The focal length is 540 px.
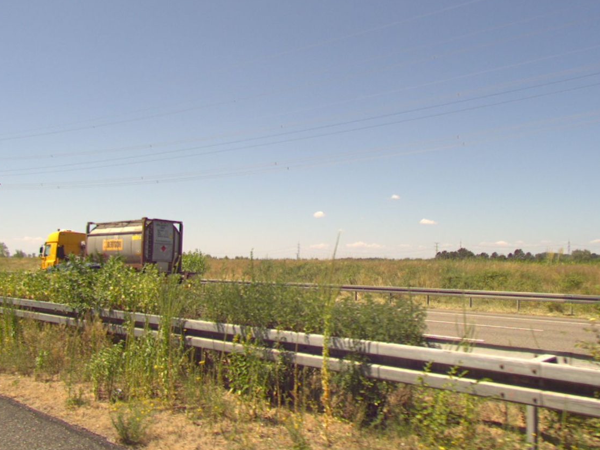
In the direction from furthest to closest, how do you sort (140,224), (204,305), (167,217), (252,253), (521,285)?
(140,224)
(167,217)
(521,285)
(204,305)
(252,253)

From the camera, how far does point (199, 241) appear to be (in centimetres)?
2873

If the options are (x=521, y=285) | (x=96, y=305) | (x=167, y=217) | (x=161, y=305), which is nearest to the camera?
(x=161, y=305)

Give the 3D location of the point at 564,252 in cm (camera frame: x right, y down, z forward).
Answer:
(1302, 134, 2656)

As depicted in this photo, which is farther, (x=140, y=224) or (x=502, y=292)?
(x=140, y=224)

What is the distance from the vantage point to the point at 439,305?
25.5 metres

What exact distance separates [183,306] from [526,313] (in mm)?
17534

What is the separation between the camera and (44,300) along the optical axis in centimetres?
886

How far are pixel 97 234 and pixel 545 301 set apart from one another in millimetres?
26650

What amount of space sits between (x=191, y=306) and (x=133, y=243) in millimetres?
22631

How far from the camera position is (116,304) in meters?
7.31

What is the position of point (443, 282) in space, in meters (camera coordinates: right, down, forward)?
(7.27, 2.83, 27.13)

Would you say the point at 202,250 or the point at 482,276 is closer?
the point at 482,276

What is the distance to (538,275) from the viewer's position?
82.4 feet

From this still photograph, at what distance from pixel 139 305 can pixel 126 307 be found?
557mm

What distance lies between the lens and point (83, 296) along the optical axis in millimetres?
7080

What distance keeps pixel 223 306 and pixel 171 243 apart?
21.5 m

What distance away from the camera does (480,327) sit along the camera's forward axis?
4224mm

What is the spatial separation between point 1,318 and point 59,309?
8.37 feet

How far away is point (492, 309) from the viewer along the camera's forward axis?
23.6 m

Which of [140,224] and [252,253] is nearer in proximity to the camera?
[252,253]

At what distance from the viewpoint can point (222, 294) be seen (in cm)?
575

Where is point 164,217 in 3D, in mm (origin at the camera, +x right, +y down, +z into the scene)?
(-6808, -322, 27057)
